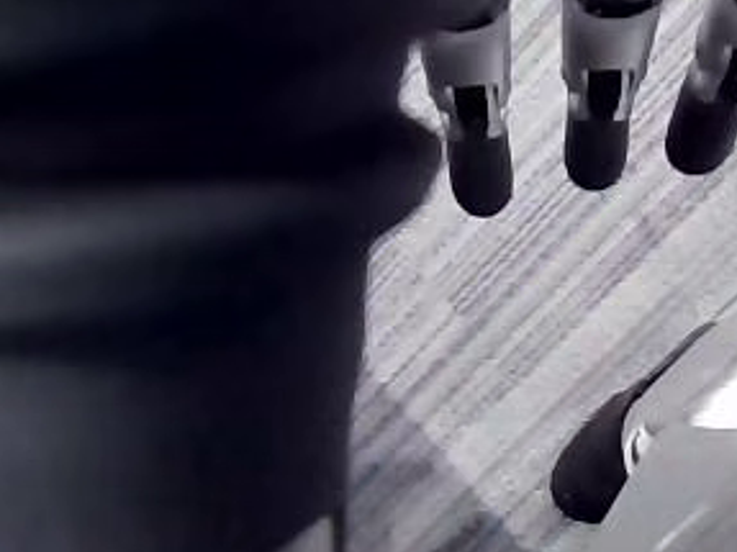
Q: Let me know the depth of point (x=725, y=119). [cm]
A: 16.2cm
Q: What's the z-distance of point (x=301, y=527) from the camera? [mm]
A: 61mm
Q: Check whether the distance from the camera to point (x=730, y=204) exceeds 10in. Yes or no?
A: yes
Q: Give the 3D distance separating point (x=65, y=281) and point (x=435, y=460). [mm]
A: 594mm
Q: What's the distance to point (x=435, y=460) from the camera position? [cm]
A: 62.2cm
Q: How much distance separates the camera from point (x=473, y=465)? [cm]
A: 60.5cm
